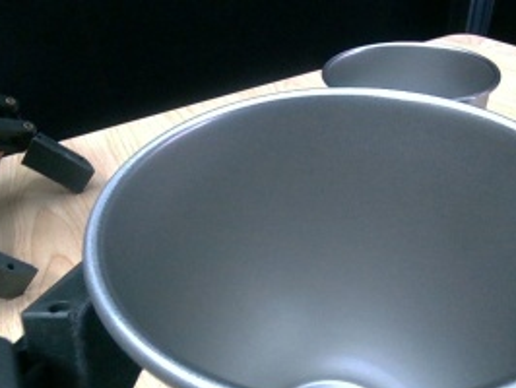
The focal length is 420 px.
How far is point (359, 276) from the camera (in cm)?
12.9
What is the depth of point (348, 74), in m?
0.214
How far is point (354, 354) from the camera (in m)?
0.142
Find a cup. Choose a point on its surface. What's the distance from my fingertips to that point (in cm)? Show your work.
Where the fingertips would meet: at (319, 257), depth ≈ 11.2 cm
Cup: at (414, 66), depth ≈ 22.1 cm
Ahead = object depth − fingertip depth = 22.1 − 11.2 = 10.9 cm
Right of the fingertips ≈ 5.8 cm
Down from the fingertips ≈ -9.4 cm
Distance = √(ahead² + right² + down²) = √(10.9² + 5.8² + (-9.4)²) = 15.5 cm
